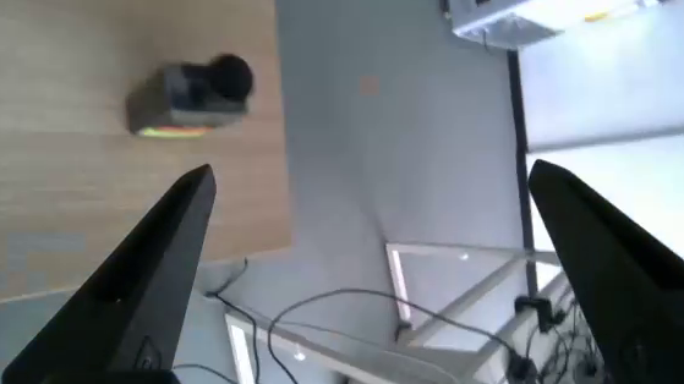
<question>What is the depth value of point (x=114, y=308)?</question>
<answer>That's 2.8 inches.</answer>
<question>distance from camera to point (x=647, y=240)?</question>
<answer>3.4 inches, roughly.</answer>
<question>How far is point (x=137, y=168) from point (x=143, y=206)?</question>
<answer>It comes to 1.3 inches.</answer>
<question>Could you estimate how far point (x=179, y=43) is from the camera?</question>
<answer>Its depth is about 14.8 inches.</answer>
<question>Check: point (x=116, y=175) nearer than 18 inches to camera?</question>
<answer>Yep.</answer>
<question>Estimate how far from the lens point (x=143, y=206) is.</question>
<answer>Looks like 13.7 inches.</answer>
